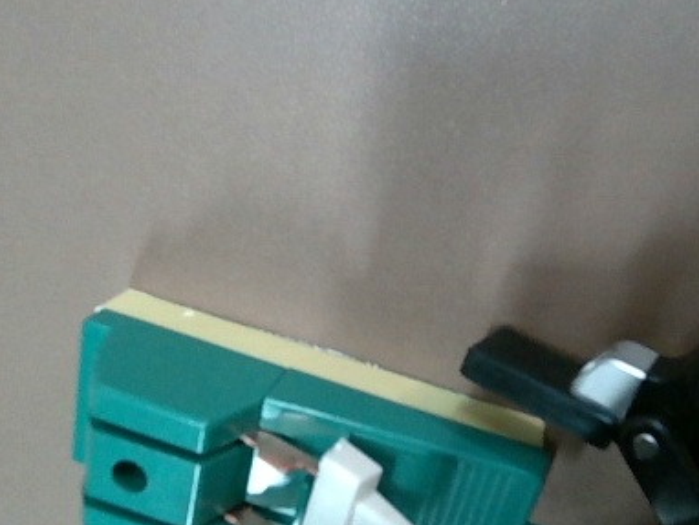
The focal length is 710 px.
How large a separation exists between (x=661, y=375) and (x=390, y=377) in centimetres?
7.1

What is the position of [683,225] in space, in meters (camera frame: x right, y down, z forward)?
(0.077, -0.009, 0.159)

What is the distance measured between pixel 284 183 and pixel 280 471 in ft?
0.23

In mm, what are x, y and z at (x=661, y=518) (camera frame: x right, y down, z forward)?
(63, 52, 134)

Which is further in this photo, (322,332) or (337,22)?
(322,332)

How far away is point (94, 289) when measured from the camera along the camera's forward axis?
204 mm

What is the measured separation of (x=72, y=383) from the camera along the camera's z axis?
8.45 inches

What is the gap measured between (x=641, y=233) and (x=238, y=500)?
11.6 centimetres

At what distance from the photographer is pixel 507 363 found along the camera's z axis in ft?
0.50

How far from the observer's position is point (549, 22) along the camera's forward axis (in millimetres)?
157

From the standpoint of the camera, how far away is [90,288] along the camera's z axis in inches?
8.05

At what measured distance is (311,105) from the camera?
175 mm

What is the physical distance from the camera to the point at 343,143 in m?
0.18

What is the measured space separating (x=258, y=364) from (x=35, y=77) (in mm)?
94

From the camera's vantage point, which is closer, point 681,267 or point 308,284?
point 681,267

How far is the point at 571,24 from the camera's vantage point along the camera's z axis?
0.511 feet

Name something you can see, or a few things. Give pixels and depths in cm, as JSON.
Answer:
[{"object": "white lever", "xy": [343, 524], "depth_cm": 14.9}]
